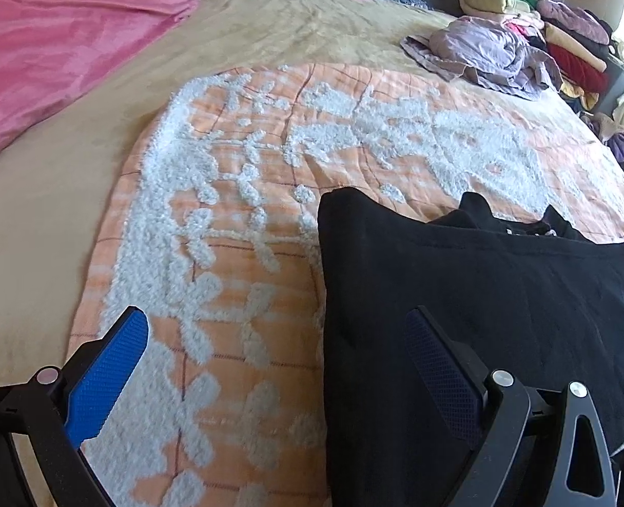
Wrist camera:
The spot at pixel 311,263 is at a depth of 8 inches.
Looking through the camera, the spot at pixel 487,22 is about 26 inches away.
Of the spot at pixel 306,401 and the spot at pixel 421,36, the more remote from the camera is the spot at pixel 421,36.
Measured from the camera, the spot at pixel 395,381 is 5 inches away.
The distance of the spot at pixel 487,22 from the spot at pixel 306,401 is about 42 inches.
